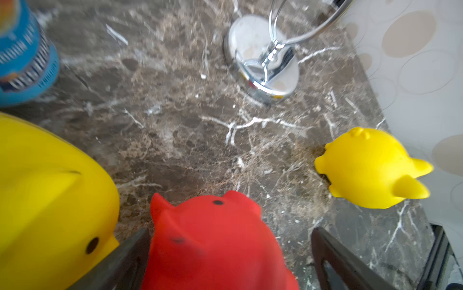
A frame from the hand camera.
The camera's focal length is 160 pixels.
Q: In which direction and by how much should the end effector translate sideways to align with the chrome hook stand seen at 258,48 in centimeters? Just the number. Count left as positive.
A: -5
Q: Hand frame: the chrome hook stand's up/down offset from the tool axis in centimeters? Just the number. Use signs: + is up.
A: 10
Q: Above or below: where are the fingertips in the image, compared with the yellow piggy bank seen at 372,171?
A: below
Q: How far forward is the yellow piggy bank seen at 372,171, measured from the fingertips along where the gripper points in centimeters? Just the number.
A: 11
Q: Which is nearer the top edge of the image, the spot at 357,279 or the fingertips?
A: the fingertips
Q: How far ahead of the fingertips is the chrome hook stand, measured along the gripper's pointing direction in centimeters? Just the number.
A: 23
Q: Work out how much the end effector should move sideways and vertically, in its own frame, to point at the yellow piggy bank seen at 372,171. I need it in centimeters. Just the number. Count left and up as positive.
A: (-19, -4)
